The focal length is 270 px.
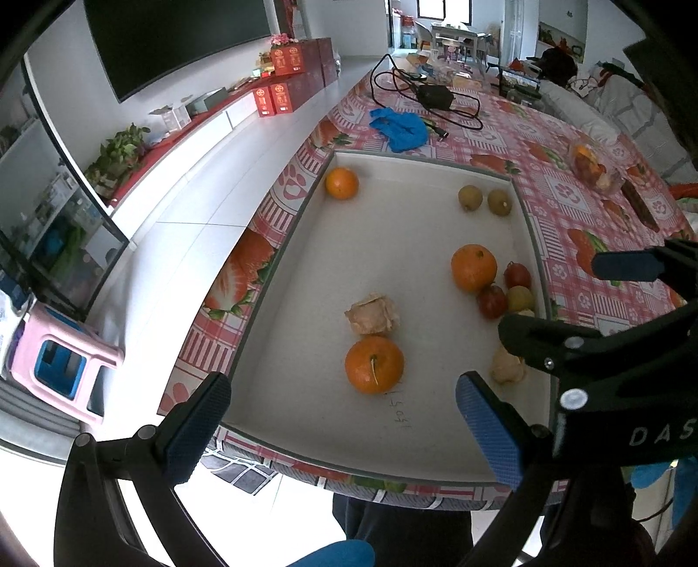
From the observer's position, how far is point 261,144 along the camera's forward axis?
151.8 cm

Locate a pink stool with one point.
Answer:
(60, 362)

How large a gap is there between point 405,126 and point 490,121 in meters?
0.223

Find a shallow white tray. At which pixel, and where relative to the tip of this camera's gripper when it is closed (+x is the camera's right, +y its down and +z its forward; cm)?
[305,244], offset (-3.4, -8.4, 11.1)

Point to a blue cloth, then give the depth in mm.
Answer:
(399,127), 349 mm

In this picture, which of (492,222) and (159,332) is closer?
(492,222)

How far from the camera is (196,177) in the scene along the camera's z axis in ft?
4.572

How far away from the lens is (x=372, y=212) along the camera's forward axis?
25.9cm

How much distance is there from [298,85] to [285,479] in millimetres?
2562

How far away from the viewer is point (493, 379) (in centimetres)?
16.4

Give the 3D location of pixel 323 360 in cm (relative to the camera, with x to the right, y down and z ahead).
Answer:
(-1.3, 4.5, 18.6)

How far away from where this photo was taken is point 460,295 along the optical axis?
20.2cm

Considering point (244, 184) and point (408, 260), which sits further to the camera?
point (244, 184)

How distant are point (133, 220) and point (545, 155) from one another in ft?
5.443

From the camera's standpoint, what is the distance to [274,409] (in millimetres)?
169

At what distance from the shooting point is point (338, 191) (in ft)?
0.834

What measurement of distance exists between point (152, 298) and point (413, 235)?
1.147m

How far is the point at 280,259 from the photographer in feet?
0.658

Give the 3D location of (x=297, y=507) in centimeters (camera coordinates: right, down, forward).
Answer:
(-12.1, 57.2, 55.6)

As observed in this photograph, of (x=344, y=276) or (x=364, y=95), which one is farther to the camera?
(x=364, y=95)
